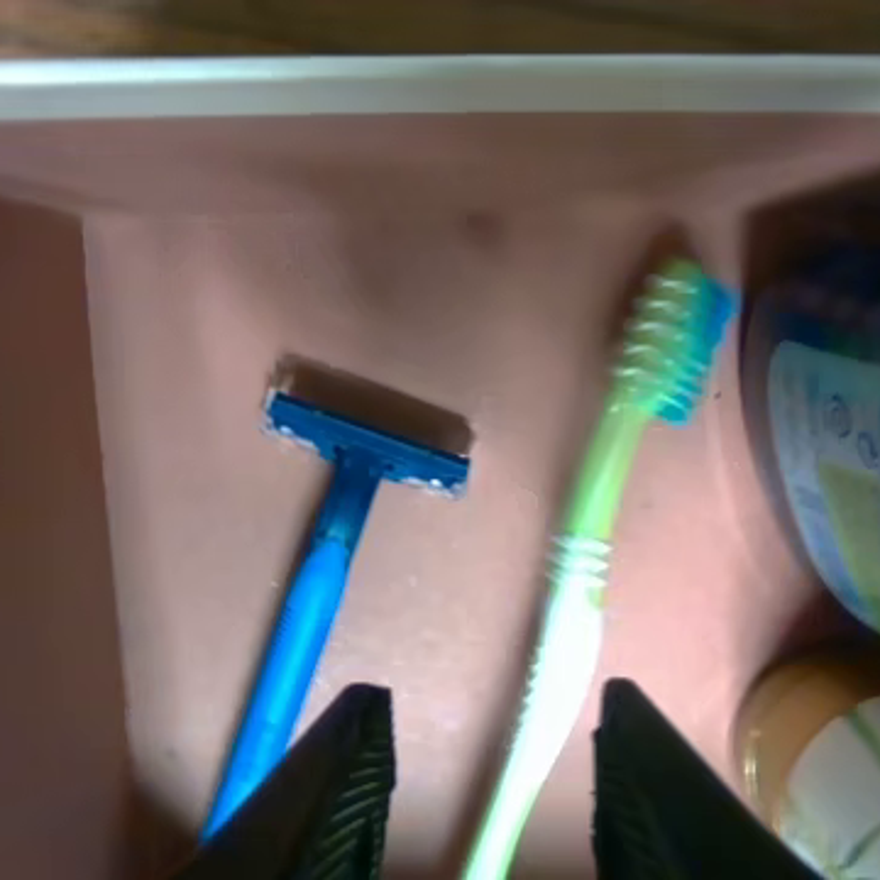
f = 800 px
In standard pixel coordinates, does the blue razor at (372, 455) have a smaller x-coordinate than the green toothbrush at (688, 306)?
yes
If detections are sorted by top-left-origin y in ascending order, which comes first, the blue razor at (372, 455) or the green toothbrush at (688, 306)?
the green toothbrush
Turn the picture a quarter turn counterclockwise: would the blue razor at (372, 455) be below or above the green toothbrush at (688, 306)?
below
